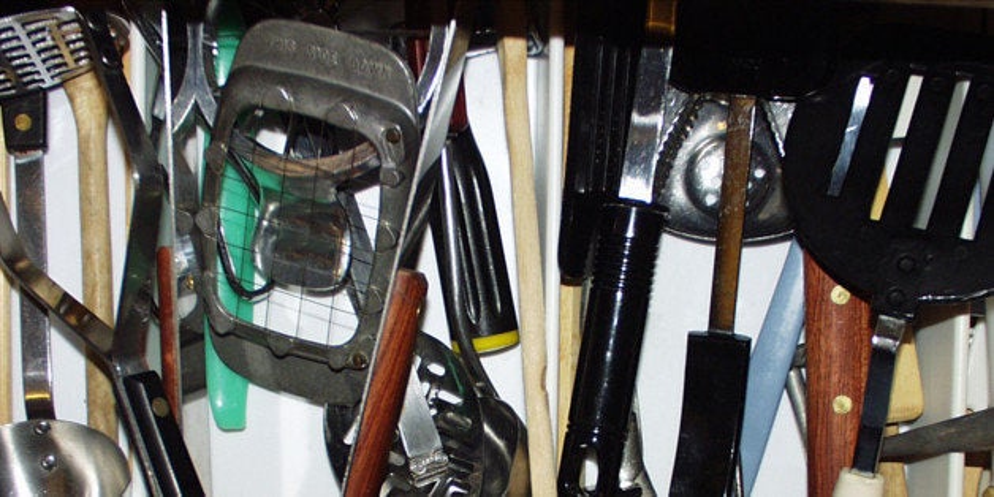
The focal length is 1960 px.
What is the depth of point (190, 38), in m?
0.727
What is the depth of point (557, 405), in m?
0.741
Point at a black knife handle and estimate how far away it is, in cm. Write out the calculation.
Location: (472, 249)
Edges: (453, 136), (488, 350)
Size in the image = sqrt((488 - 453)**2 + (350 - 136)**2) = 217 px
True size ~ 8.4 cm
Distance = focal length * true size / size in the image = 1960 * 8.4 / 217 = 75.9 cm
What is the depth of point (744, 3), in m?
0.725
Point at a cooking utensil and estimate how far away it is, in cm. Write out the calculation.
Location: (217, 217)
Edges: (290, 391), (322, 30)
Size in the image = sqrt((322 - 290)**2 + (391 - 30)**2) = 362 px
True size ~ 13.1 cm
Distance = focal length * true size / size in the image = 1960 * 13.1 / 362 = 70.9 cm
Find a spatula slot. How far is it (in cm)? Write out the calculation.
Location: (963, 160)
Edges: (944, 235), (985, 81)
Size in the image = sqrt((985 - 944)**2 + (235 - 81)**2) = 159 px
True size ~ 5.8 cm
Distance = focal length * true size / size in the image = 1960 * 5.8 / 159 = 71.5 cm
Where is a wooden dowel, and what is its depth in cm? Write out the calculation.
Location: (95, 233)
Edges: (86, 75), (108, 436)
Size in the image = sqrt((108 - 86)**2 + (436 - 75)**2) = 362 px
True size ~ 14.1 cm
Distance = focal length * true size / size in the image = 1960 * 14.1 / 362 = 76.3 cm
